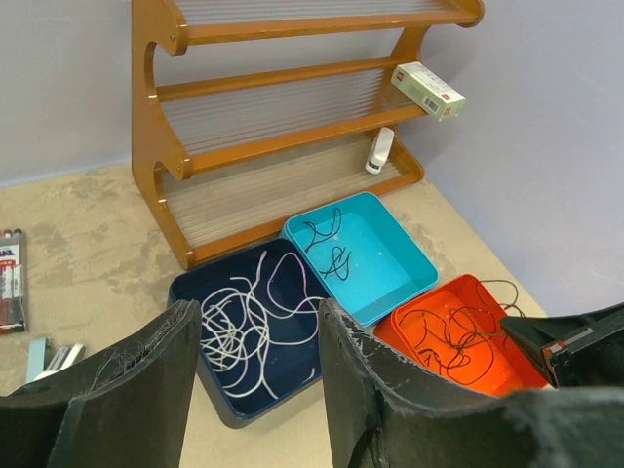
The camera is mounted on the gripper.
distance camera to point (539, 90):
69.2 cm
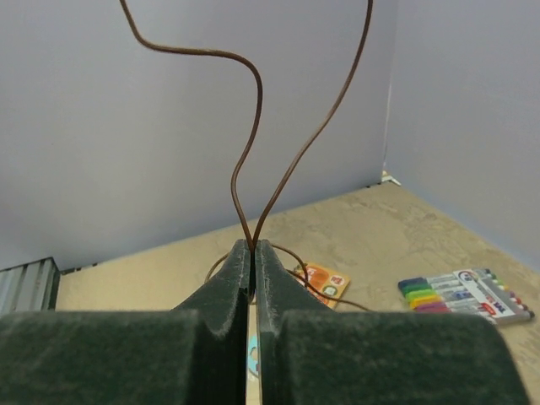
distance camera to point (434, 89):
67.2 cm
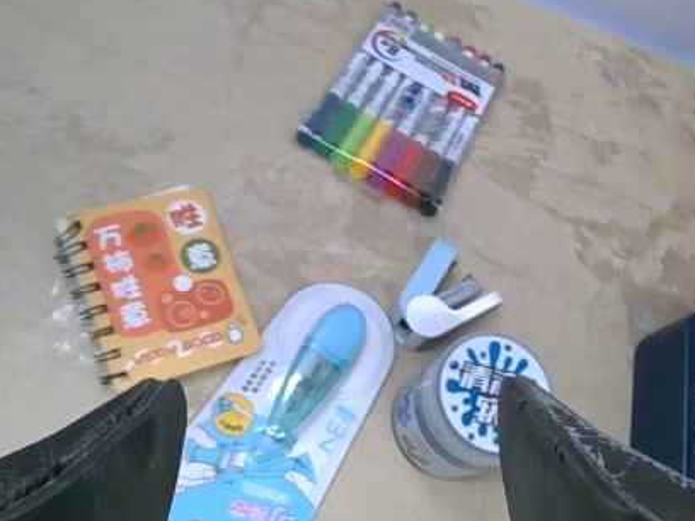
distance camera to point (646, 235):
50.5 cm
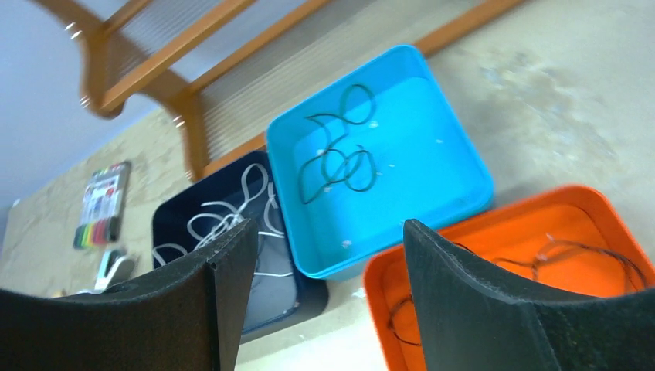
distance camera to point (416, 144):
35.1 cm
